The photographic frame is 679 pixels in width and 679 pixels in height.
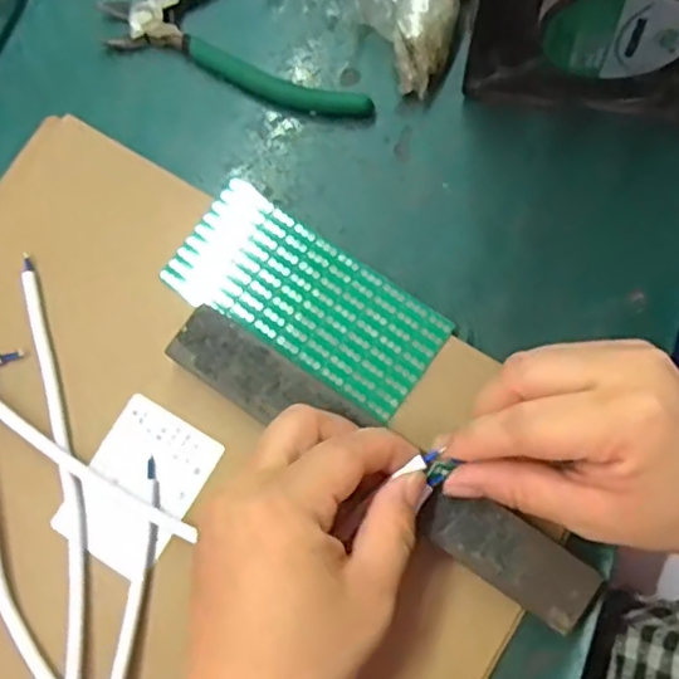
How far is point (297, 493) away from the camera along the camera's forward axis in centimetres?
24.3

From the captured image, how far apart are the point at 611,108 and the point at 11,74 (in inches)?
12.19

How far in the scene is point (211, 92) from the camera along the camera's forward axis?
1.209 ft

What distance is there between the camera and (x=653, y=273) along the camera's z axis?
338mm

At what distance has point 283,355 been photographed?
32.1 centimetres

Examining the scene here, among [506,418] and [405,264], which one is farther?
[405,264]

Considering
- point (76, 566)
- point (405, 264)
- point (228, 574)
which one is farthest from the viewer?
point (405, 264)

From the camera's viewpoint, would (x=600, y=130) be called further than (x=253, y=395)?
Yes

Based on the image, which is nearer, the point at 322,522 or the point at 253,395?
the point at 322,522

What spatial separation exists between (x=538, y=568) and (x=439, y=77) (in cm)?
23.6

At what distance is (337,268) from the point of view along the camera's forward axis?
13.20 inches

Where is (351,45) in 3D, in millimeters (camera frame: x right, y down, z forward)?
(6, -152, 371)

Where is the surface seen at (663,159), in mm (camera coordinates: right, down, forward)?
(157, -87, 347)

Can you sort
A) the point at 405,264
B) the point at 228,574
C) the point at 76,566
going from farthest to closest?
the point at 405,264 > the point at 76,566 > the point at 228,574

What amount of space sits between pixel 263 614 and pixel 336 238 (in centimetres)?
18.3

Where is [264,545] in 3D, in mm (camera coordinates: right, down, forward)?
(-25, 68, 236)

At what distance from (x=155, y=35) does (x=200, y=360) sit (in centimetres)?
17.8

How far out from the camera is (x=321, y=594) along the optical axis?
23.6 cm

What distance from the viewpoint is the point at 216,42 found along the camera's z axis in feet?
1.21

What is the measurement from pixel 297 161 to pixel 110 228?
0.320 ft

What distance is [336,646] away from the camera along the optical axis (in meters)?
0.24

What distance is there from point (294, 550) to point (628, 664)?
19.6 centimetres

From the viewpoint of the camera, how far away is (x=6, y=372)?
329 millimetres
